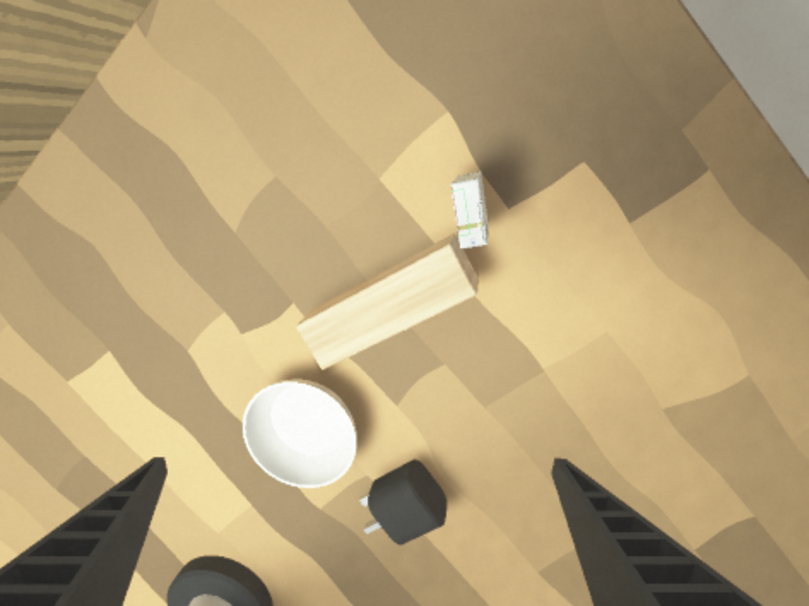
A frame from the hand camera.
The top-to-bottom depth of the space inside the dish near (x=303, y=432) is 23 mm.
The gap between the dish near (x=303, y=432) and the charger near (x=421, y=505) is 22 mm.
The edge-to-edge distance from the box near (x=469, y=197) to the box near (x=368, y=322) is 7 mm.
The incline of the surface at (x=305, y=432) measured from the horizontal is 0 degrees.
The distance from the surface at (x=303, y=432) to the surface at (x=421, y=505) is 100 mm.
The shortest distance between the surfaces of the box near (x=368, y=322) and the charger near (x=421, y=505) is 92 mm.
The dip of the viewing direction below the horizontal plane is 71 degrees.
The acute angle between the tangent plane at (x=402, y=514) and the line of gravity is 90 degrees.
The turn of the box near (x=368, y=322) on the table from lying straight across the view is 30 degrees.
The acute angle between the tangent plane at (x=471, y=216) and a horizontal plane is 0 degrees.
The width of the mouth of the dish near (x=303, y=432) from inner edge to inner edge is 77 mm.
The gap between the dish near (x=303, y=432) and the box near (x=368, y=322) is 19 mm.
